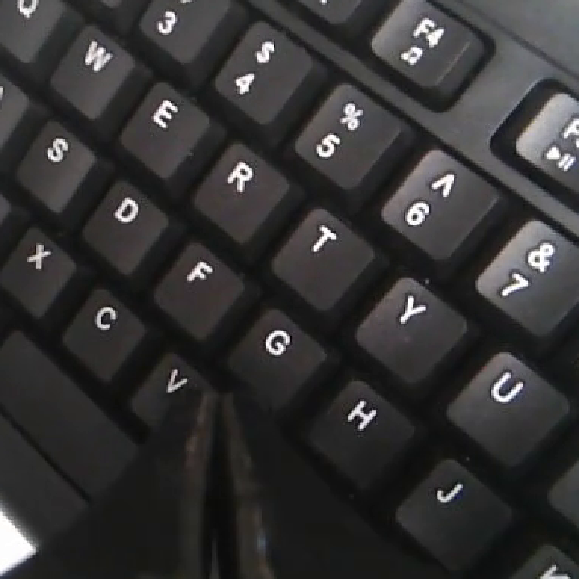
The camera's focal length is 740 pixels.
Query: Depth reading at the keyboard at pixel x=239, y=176?
Result: around 13.5cm
Query: distance left right from fingers to the keyboard at pixel x=239, y=176?
Result: right 0.5cm
